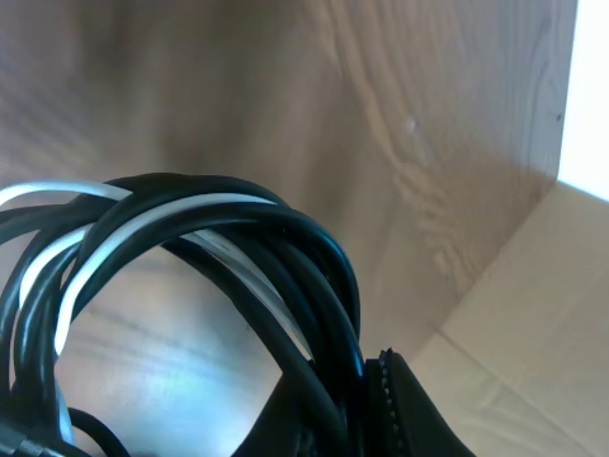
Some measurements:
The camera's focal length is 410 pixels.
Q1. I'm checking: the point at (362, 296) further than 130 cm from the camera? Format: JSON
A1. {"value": false}

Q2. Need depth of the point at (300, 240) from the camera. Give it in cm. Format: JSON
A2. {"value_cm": 10}

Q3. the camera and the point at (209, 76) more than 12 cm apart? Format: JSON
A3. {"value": true}

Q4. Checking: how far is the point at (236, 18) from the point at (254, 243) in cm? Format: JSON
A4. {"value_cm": 20}

